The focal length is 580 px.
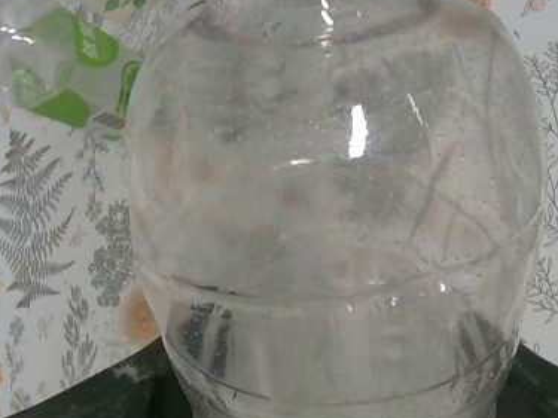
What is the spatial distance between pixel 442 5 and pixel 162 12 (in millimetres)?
224

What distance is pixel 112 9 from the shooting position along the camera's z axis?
46.8cm

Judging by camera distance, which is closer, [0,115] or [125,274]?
[125,274]

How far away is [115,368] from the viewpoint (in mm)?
102

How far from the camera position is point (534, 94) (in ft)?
1.06

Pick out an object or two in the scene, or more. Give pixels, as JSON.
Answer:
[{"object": "clear bottle", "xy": [338, 189]}]

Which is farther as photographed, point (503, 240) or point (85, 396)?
point (503, 240)

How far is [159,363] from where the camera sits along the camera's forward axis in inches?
4.16

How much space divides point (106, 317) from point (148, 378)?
373mm

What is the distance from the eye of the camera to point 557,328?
11.66 inches

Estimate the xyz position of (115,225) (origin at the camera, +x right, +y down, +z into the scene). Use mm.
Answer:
(-124, 13, 461)

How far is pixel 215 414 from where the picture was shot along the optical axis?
0.11 metres

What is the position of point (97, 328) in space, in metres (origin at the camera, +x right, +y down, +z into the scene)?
(-0.137, 0.091, 0.452)

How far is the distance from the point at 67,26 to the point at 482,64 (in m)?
0.25

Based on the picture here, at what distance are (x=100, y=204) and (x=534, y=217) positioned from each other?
0.32 metres

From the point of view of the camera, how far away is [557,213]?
0.31m

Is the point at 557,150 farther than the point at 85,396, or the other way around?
the point at 557,150

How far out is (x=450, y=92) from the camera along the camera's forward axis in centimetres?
33.4
